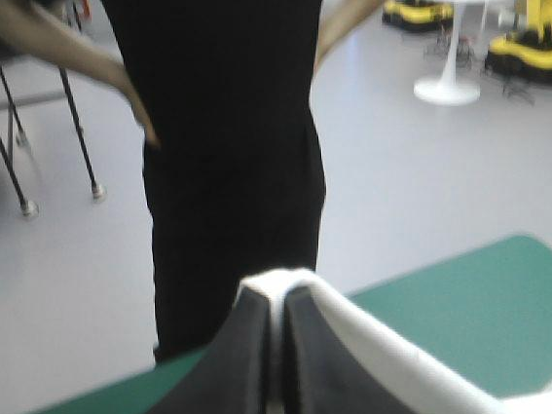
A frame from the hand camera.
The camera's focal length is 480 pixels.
### For this image, determine the depth of the spot at (509, 301). Measure in cm. Roughly is fine. Digits only.
76

### How far off is the spot at (456, 324) from whoever took this picture (cm)? Roughly is fine. Digits only.
74

### Compute the norm of the vector from the spot at (543, 251) to the spot at (509, 301). Measure in cm. Roughly is fine. Digits only.
15

